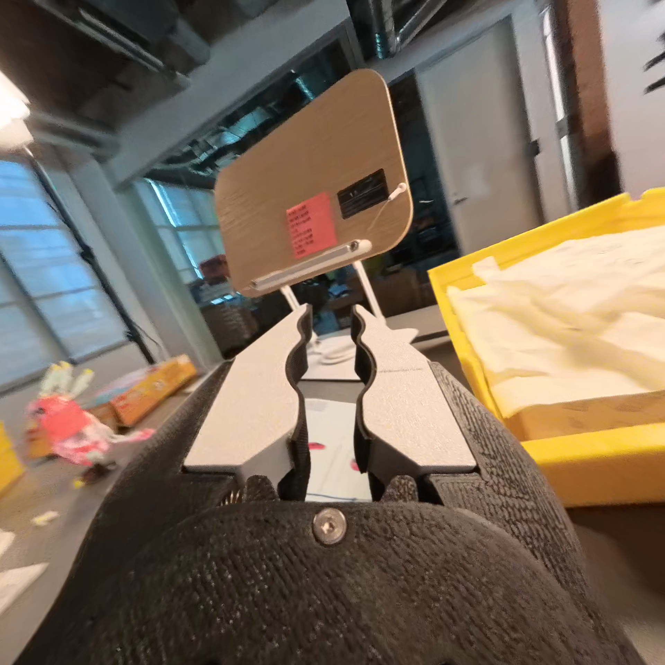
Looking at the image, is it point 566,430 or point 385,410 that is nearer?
point 385,410

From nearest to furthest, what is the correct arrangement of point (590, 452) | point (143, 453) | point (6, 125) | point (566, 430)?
point (143, 453) → point (590, 452) → point (566, 430) → point (6, 125)

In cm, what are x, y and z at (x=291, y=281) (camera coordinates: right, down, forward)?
(-6.6, -8.2, 44.5)

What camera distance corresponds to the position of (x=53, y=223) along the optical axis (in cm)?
287.8

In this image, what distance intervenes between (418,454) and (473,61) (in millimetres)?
4442

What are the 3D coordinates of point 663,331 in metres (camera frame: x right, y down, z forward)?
(0.161, 0.000, 0.135)

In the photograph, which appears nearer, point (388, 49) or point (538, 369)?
point (538, 369)

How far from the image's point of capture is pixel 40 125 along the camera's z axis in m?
2.38

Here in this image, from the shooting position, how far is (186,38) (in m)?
2.20

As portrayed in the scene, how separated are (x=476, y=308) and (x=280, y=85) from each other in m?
3.98

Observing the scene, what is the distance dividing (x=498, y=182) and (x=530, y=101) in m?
0.77

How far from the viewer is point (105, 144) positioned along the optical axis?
2.84 meters

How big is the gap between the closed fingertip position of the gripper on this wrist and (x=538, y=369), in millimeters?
126

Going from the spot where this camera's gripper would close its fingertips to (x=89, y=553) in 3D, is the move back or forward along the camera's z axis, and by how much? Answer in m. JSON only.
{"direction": "back", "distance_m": 0.103}

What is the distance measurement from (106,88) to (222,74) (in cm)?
129.2

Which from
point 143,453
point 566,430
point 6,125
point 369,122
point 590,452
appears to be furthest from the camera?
point 6,125

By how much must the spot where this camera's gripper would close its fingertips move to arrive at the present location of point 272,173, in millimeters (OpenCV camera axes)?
(-96, -241, 292)

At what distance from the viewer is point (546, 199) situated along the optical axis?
3.25m

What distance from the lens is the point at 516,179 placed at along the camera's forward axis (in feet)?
10.77

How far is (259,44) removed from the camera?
232.3cm

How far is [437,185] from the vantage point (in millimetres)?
3622

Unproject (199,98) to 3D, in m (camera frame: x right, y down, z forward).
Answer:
(-1.237, -2.174, 2.592)

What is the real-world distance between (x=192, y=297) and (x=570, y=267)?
13.757 ft

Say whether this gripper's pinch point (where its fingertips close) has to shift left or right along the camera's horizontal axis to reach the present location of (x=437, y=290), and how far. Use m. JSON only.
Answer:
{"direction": "right", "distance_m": 0.101}

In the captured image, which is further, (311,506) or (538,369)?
(538,369)

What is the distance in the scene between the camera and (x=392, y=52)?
269.4cm

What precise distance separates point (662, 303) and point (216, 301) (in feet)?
13.71
